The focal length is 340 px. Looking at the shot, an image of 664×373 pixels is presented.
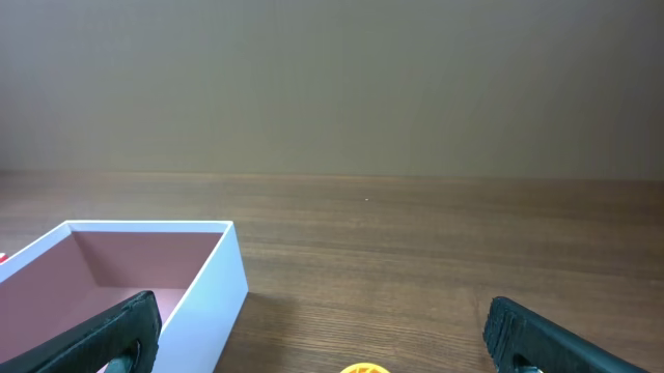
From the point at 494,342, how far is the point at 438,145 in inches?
20.62

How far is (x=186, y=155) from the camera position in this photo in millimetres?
688

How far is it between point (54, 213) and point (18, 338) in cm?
33.9

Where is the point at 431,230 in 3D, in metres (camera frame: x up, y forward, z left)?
(-0.062, 0.458, -0.139)

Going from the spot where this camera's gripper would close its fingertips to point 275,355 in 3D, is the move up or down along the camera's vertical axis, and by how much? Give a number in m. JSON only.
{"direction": "down", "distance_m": 0.116}

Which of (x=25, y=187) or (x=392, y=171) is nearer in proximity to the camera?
(x=392, y=171)

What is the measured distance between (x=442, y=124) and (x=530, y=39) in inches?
6.70

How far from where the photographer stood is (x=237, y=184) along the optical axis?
63.4cm

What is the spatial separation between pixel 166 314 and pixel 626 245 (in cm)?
53.4

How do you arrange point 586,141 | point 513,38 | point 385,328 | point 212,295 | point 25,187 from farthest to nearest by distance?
point 25,187
point 586,141
point 513,38
point 385,328
point 212,295

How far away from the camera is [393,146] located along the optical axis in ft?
1.960

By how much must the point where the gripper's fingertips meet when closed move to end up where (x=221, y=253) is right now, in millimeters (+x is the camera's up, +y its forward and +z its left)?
(-27, 209, 97)

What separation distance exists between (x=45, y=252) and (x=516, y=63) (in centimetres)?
63.7

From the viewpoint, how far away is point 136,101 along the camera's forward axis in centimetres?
65.2

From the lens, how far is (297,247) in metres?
0.442

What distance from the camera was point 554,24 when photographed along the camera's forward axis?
470 millimetres

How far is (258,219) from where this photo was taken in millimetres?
513

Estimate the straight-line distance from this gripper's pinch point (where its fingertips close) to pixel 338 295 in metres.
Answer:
0.278

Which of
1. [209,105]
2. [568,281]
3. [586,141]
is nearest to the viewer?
[568,281]

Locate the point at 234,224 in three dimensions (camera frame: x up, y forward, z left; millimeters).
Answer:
(-59, 504, 141)

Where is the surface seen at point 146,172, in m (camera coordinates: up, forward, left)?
(0.028, 0.721, 0.392)

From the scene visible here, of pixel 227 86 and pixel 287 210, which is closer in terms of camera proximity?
pixel 287 210

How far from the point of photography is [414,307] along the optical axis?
0.338m

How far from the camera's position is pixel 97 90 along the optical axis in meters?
0.657

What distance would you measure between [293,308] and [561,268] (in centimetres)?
30.1

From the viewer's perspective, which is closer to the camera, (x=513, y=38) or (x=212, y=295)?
(x=212, y=295)

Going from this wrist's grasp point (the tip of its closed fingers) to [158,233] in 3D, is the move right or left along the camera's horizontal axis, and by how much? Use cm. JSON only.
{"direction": "left", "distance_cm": 17.5}
